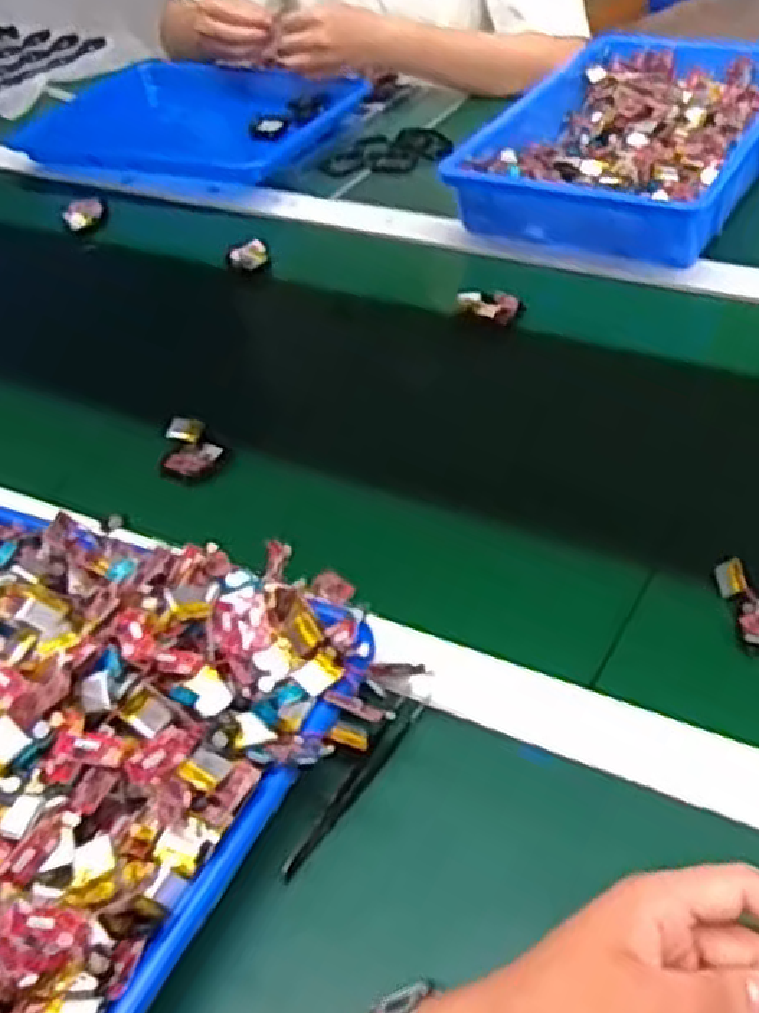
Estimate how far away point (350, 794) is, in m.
0.536
